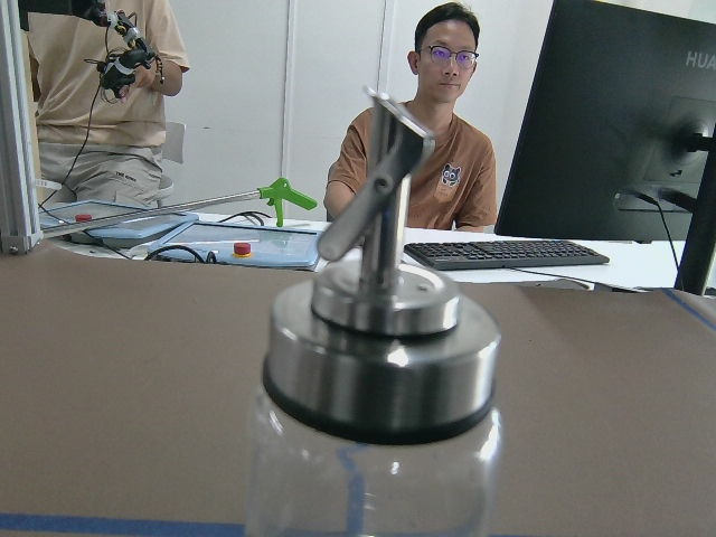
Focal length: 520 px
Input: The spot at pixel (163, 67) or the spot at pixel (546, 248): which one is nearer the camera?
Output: The spot at pixel (546, 248)
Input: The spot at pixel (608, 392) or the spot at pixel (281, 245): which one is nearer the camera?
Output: The spot at pixel (608, 392)
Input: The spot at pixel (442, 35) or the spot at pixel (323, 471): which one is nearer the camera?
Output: The spot at pixel (323, 471)
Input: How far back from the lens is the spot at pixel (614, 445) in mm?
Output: 352mm
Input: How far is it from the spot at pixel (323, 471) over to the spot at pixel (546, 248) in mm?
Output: 1154mm
